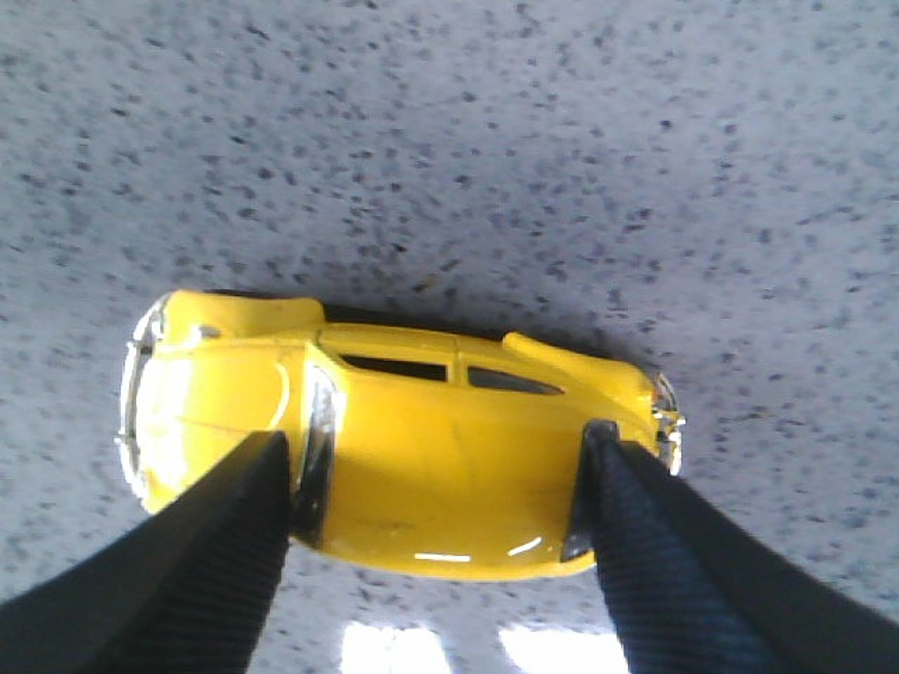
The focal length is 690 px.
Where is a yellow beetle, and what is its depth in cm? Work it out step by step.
Location: (436, 441)
Edge pixels: (376, 566), (416, 329)
Size in the image = √((416 - 376)² + (566 - 329)²) = 240 px
True size ≈ 4.1 cm
Distance = focal length · true size / size in the image = 690 · 4.1 / 240 = 11.8 cm
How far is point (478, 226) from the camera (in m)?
0.15
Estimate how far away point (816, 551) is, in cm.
16.5
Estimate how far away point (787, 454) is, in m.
0.16
